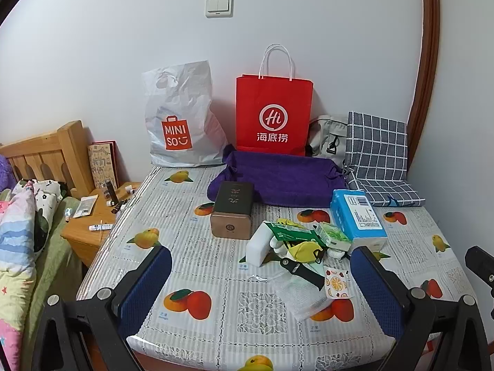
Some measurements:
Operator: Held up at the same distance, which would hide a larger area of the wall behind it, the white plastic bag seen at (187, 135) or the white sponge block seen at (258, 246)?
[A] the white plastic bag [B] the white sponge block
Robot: A
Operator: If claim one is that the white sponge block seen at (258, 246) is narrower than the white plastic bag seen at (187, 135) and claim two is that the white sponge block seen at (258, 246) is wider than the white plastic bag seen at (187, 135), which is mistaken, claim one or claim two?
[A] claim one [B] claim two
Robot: B
